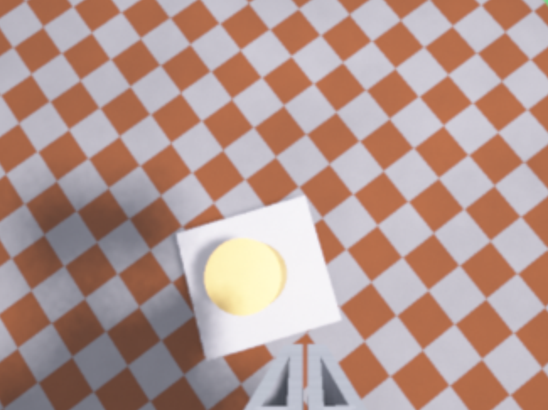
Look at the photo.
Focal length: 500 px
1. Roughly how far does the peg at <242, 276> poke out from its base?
approximately 40 mm
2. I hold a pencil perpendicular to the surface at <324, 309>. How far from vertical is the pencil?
approximately 0 deg
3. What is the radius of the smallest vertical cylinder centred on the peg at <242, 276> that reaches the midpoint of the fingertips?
approximately 34 mm
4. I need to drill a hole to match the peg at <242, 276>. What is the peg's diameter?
approximately 30 mm
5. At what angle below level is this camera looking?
approximately 81 deg
